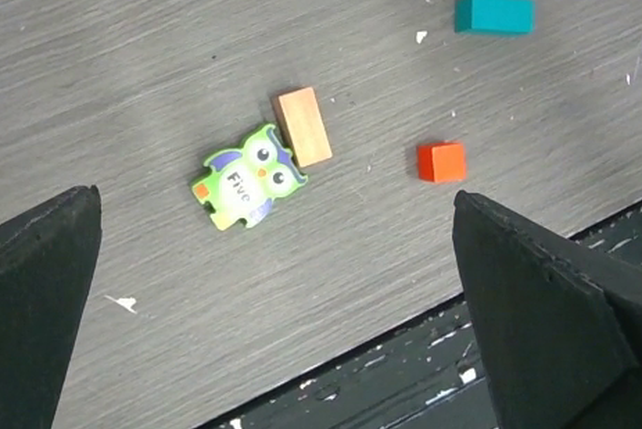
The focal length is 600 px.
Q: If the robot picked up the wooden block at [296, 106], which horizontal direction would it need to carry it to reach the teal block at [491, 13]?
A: right
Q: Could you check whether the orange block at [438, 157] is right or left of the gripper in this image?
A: right
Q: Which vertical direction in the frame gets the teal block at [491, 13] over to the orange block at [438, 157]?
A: down
